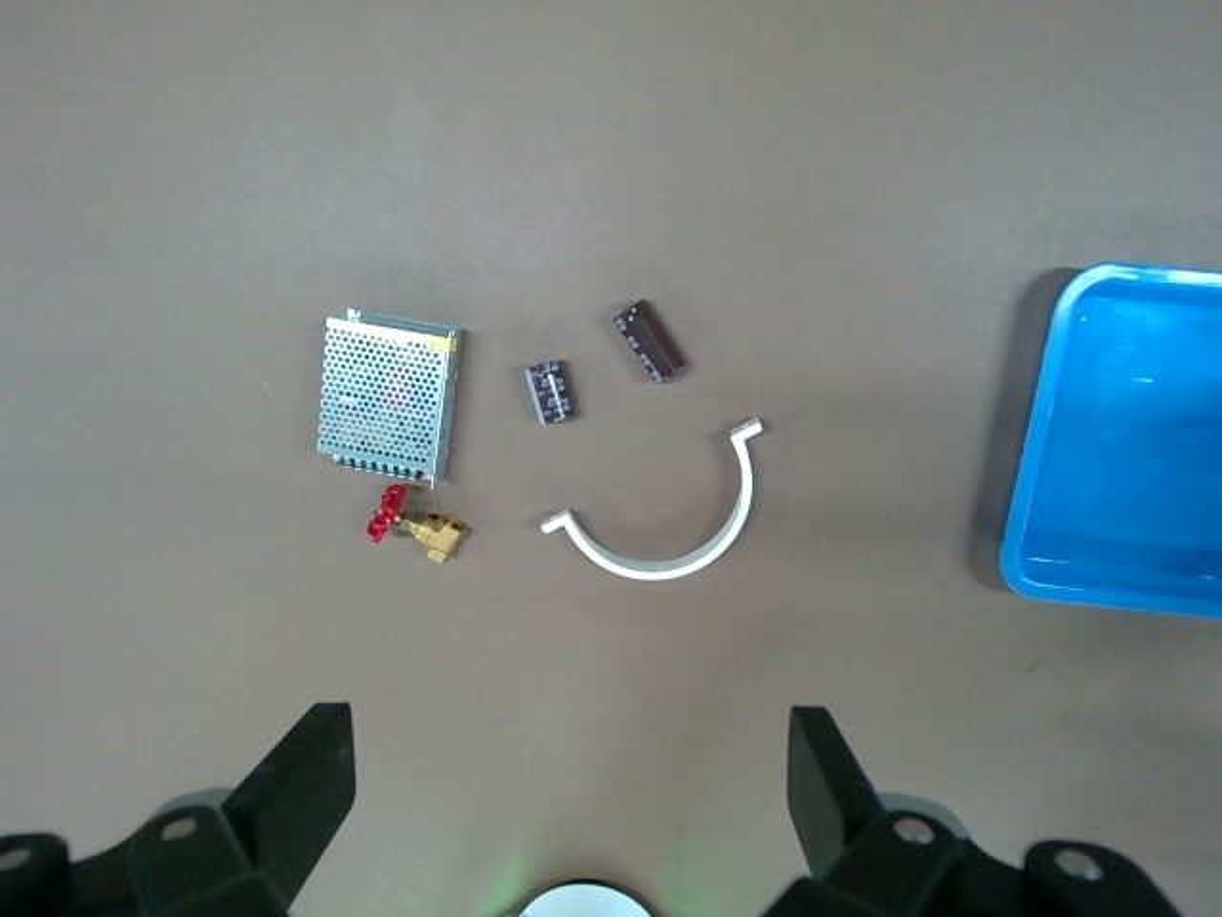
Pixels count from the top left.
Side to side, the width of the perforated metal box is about 0.105 metres.
